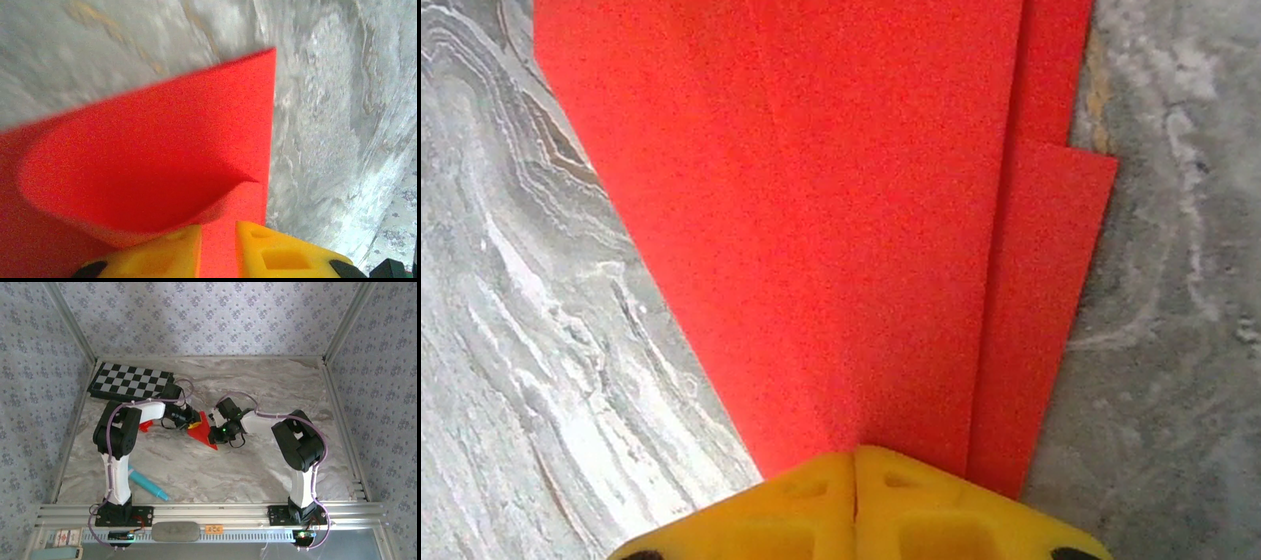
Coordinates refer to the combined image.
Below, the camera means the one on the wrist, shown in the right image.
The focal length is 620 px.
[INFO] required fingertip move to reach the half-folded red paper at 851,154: Left: 0 in, up: 2 in, forward: 0 in.
